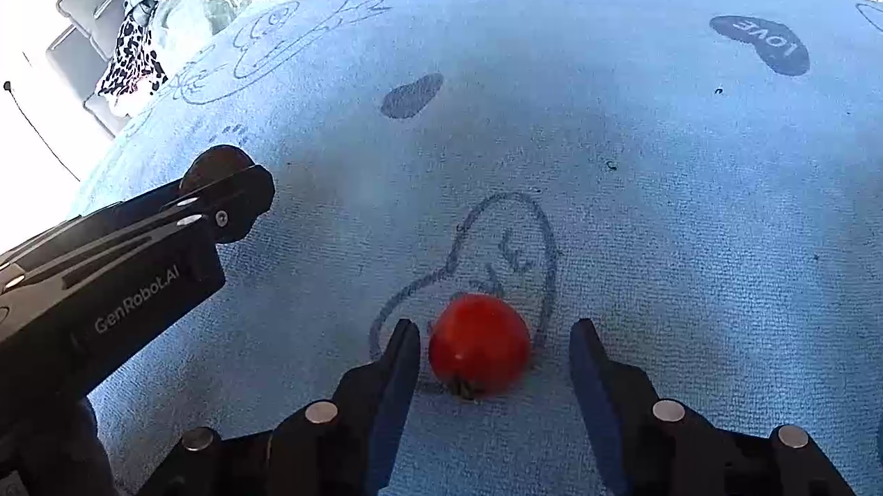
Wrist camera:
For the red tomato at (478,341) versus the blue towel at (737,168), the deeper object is the blue towel.
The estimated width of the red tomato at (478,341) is 28 millimetres.
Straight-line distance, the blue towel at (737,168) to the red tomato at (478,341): 126 millimetres.
